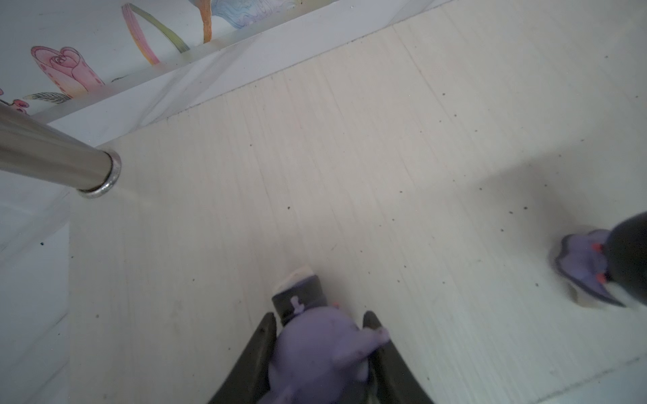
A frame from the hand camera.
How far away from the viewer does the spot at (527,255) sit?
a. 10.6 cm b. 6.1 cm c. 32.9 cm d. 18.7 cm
a. 10.6 cm
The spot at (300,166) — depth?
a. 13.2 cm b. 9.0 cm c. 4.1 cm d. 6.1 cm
a. 13.2 cm
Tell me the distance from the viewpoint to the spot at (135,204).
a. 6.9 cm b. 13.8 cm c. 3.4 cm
b. 13.8 cm
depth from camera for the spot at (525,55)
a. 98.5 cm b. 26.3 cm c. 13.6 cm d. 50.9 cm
c. 13.6 cm
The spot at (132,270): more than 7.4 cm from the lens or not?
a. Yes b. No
a. Yes
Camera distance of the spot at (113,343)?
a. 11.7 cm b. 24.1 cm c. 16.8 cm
a. 11.7 cm
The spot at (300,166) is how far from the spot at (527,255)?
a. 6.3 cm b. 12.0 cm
b. 12.0 cm
